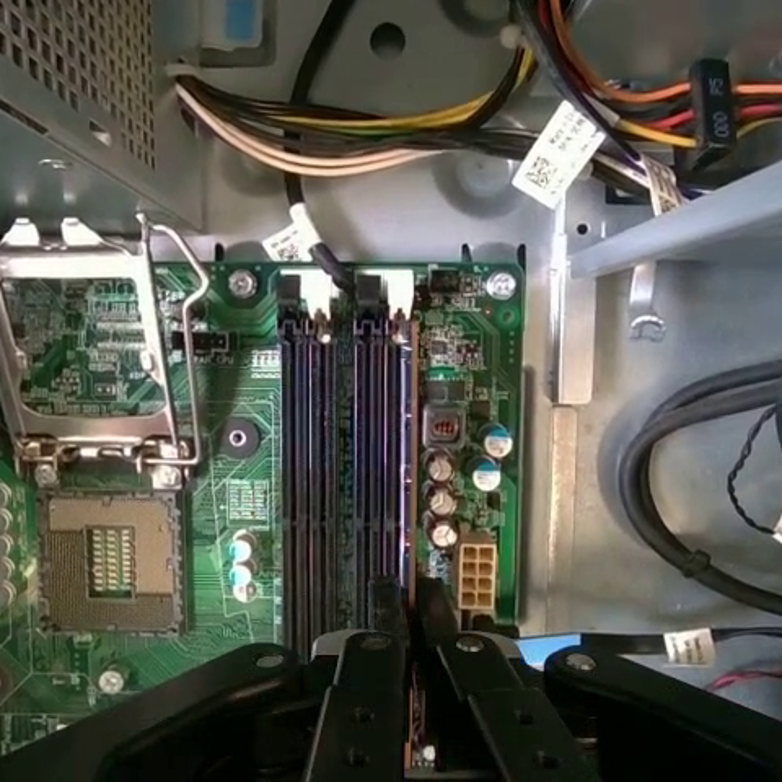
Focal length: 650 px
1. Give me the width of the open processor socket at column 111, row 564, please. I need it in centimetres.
4.0 centimetres
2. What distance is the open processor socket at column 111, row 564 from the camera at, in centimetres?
18.8 centimetres
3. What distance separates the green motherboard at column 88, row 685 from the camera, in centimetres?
19.2 centimetres
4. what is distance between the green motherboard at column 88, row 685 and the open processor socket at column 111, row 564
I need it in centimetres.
3.9 centimetres
